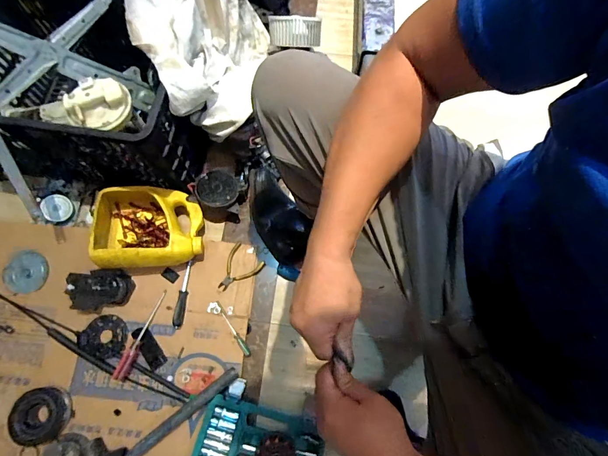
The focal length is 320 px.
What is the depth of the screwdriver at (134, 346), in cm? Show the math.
Edge pixels: (164, 290), (119, 381)
Physical size across the line of sight ~ 22.3 cm
Apparent size = sqrt((164 - 119)**2 + (381 - 290)**2) = 102 px
Depth = focal length * physical size / apparent size = 320 * 22.3 / 102 = 70.0 cm
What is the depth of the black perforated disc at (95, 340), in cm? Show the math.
Edge pixels: (76, 337), (128, 337)
Physical size across the line of sight ~ 11.4 cm
Apparent size = 128 - 76 = 52 px
Depth = focal length * physical size / apparent size = 320 * 11.4 / 52 = 70.2 cm
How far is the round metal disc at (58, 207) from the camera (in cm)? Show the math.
Edge pixels: (39, 209), (74, 209)
Physical size across the line of sight ~ 8.5 cm
Apparent size = 74 - 39 = 35 px
Depth = focal length * physical size / apparent size = 320 * 8.5 / 35 = 77.7 cm
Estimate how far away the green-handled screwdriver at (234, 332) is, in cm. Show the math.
Edge pixels: (217, 301), (249, 357)
Physical size across the line of sight ~ 14.4 cm
Apparent size = sqrt((249 - 217)**2 + (357 - 301)**2) = 64 px
Depth = focal length * physical size / apparent size = 320 * 14.4 / 64 = 72.0 cm
